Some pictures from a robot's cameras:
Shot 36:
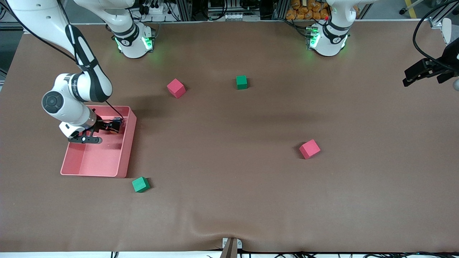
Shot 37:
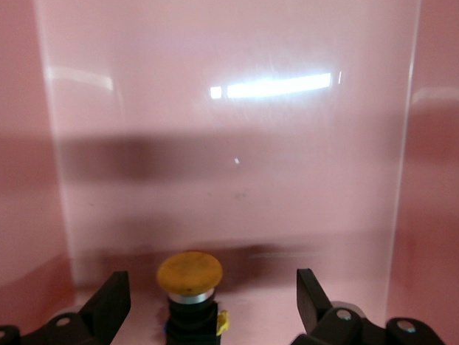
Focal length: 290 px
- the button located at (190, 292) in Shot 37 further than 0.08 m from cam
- Yes.
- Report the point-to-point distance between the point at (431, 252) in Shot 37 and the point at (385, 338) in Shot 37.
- 0.083 m.
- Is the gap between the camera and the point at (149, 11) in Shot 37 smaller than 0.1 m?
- No.
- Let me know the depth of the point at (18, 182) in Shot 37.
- 0.150 m.
